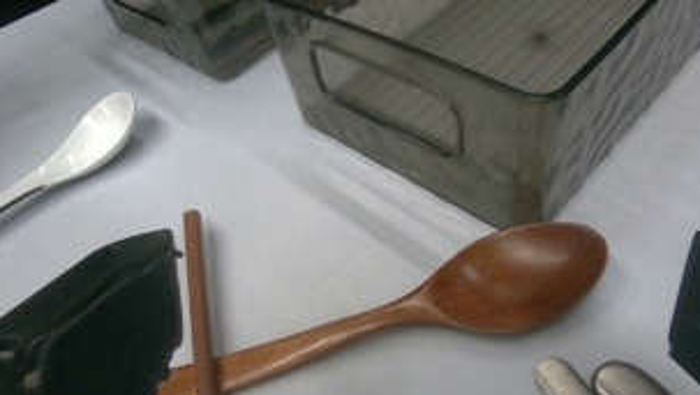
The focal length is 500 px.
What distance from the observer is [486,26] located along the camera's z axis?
31.2 cm

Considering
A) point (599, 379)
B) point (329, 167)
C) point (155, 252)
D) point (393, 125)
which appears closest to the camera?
point (155, 252)

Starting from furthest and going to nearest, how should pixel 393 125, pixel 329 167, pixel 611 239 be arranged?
1. pixel 329 167
2. pixel 393 125
3. pixel 611 239

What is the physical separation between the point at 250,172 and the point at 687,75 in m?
0.232

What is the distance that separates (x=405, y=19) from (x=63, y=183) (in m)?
0.225

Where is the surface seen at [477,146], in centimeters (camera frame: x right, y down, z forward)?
(4.7, -1.9, 18.6)

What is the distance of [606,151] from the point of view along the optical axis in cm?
22.1

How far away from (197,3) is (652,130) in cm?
25.0

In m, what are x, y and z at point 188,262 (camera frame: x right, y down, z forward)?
(-0.070, 0.028, 0.222)

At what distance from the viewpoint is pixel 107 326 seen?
0.221 feet

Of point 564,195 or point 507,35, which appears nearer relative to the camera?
point 564,195

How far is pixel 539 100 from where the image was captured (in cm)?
15.2

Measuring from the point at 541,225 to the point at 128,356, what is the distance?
6.32 inches

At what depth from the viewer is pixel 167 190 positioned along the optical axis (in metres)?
0.272

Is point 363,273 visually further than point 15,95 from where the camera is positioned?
No

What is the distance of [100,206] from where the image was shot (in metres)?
0.275

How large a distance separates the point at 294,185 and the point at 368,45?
8.8cm

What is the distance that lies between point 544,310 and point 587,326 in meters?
0.021

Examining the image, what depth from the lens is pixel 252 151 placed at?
0.280 meters

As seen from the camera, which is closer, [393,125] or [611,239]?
[611,239]

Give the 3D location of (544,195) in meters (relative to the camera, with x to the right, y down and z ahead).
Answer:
(0.075, -0.001, 0.189)

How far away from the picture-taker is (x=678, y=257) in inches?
7.39

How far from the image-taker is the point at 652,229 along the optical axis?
198mm
